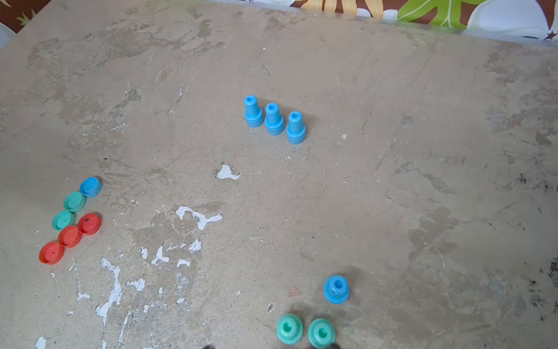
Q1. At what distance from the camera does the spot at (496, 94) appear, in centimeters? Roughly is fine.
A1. The estimated depth of the spot at (496, 94) from the camera is 40 cm.

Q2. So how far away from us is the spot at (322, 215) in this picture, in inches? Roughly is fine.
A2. The spot at (322, 215) appears at a camera distance of 13 in.

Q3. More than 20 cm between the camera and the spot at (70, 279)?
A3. yes

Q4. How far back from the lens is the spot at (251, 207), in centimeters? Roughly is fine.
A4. The estimated depth of the spot at (251, 207) from the camera is 34 cm.

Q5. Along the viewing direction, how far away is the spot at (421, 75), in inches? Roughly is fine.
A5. The camera is separated from the spot at (421, 75) by 17 in.

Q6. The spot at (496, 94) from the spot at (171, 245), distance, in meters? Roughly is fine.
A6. The 3D distance between the spot at (496, 94) and the spot at (171, 245) comes to 0.46 m.

